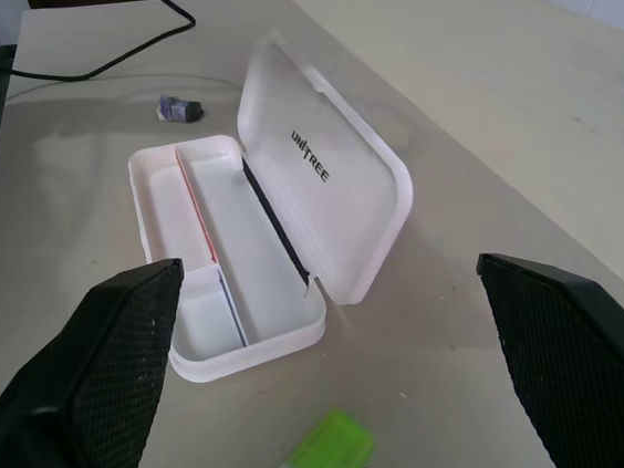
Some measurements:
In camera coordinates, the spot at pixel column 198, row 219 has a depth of 29.5 centimetres.
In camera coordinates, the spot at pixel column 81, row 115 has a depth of 38.3 centimetres.
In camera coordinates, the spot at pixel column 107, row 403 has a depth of 6.2 centimetres.
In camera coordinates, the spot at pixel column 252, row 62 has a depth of 32.4 centimetres.
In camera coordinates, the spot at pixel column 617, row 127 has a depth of 41.4 centimetres.
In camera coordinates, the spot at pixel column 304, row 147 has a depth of 26.4 centimetres.
